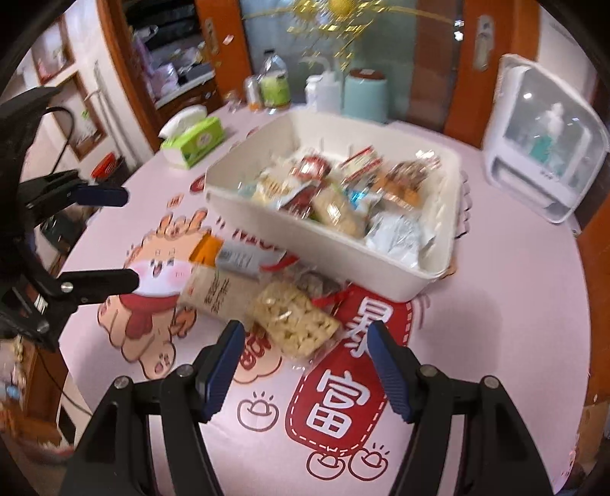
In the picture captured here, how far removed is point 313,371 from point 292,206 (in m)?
0.192

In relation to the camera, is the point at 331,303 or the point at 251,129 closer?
the point at 331,303

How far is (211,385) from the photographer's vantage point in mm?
71

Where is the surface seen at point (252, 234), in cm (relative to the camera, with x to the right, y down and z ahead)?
(-7.4, -3.9, 31.4)

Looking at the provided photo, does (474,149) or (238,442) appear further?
(474,149)

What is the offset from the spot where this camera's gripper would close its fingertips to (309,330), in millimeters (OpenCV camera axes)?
(3, 29, 87)

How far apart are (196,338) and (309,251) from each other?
0.173 meters

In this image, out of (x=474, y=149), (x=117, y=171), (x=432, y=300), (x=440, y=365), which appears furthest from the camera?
(x=117, y=171)

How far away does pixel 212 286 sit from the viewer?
271 mm

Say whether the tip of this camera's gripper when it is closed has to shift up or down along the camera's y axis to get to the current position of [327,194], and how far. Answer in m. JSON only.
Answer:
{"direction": "up", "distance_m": 0.107}

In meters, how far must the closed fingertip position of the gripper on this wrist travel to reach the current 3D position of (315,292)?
0.104

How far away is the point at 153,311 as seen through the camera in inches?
10.75

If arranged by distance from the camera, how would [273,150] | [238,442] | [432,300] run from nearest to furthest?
[238,442] → [432,300] → [273,150]

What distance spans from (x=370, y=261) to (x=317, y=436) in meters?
0.184

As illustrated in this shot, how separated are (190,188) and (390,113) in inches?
22.06

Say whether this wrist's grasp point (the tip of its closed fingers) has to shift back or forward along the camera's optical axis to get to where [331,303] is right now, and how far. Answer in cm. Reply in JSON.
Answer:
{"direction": "forward", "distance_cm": 11.2}

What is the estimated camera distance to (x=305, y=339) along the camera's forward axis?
21.1cm

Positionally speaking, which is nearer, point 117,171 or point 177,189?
point 177,189

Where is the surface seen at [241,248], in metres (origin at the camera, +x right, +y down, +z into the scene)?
(-0.083, -0.019, 0.292)

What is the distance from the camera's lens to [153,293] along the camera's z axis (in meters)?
0.288

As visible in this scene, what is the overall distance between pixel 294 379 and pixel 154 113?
144.1 centimetres

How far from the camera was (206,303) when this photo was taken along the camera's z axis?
26.1 cm

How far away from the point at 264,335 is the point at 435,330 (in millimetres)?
199

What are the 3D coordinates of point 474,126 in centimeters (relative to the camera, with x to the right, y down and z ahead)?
(43.2, -34.8, 40.2)

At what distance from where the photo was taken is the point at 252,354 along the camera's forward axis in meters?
0.240

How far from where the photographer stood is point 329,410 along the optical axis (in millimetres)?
202

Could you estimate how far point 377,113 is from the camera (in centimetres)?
44.5
